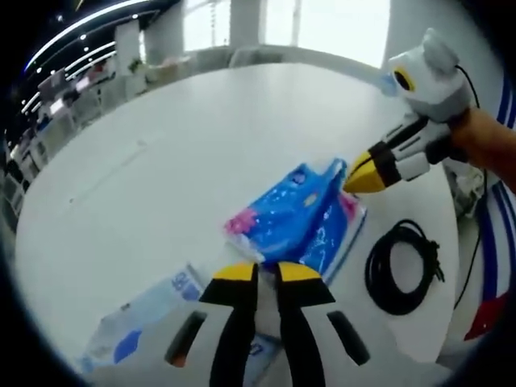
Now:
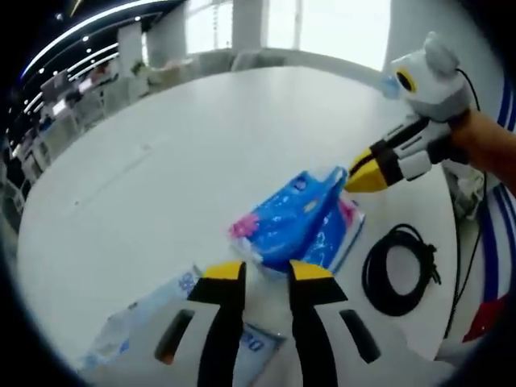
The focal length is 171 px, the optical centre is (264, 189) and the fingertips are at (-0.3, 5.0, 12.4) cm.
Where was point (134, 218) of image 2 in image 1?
[128, 215]
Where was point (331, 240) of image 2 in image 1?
[332, 236]
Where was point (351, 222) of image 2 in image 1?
[353, 217]
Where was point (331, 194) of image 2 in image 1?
[331, 187]
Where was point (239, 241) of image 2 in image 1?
[237, 238]
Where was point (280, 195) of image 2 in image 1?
[277, 189]
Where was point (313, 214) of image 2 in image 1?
[314, 208]
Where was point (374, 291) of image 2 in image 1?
[377, 289]
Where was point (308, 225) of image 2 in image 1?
[310, 220]
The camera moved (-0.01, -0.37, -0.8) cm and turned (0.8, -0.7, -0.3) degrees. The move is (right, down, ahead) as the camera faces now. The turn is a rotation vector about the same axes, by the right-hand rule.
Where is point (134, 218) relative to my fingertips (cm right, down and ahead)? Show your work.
Same point in image 1: (128, 215)
Lens distortion: too large to triangulate
Depth ≈ 17.3 cm
Right of the camera ≈ -17.0 cm
Down from the camera ≈ 3.8 cm
From the fingertips = (right, down, depth) - fingertips = (-17.0, 3.8, 17.3) - (-0.3, 5.0, 12.4) = (-16.7, -1.2, 4.9) cm
Is that point where the fingertips would close? no
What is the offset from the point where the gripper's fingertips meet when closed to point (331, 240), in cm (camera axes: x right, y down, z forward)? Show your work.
Same point in image 1: (332, 236)
Lens distortion: small
With the camera's turn undone = (332, 236) rotated by (-0.8, 0.7, 0.3) degrees = (334, 239)
Parallax in x = 334 - 331 = 3 px, too small to triangulate
Depth ≈ 15.7 cm
Right of the camera ≈ 6.7 cm
Down from the camera ≈ 5.1 cm
From the fingertips = (right, down, depth) - fingertips = (6.7, 5.1, 15.7) - (-0.3, 5.0, 12.4) = (7.0, 0.1, 3.3) cm
Is that point where the fingertips would close? no
